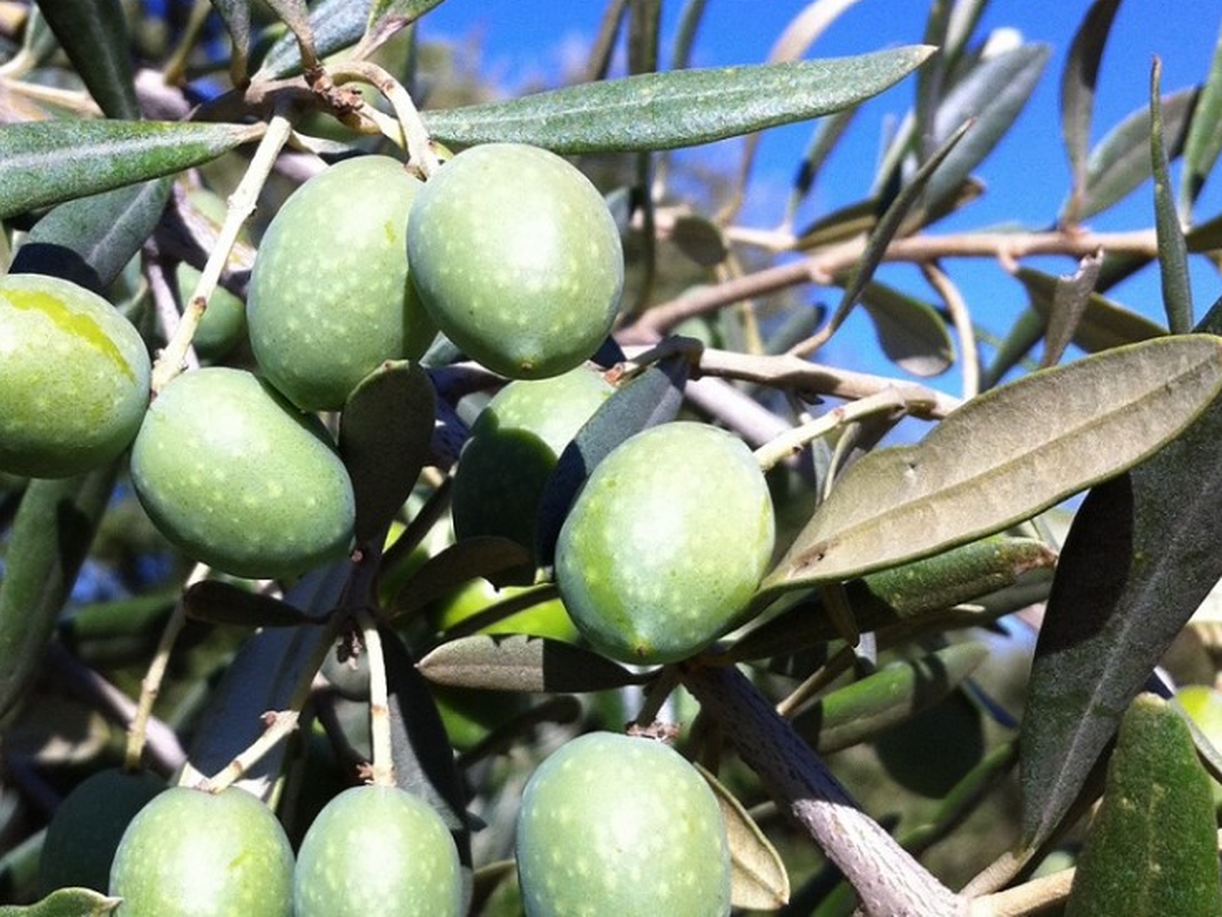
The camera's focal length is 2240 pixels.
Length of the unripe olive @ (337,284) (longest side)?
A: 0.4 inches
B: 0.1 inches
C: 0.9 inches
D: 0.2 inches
C

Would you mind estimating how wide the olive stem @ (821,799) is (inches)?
0.2 inches

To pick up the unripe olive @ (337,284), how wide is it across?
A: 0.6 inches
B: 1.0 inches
A

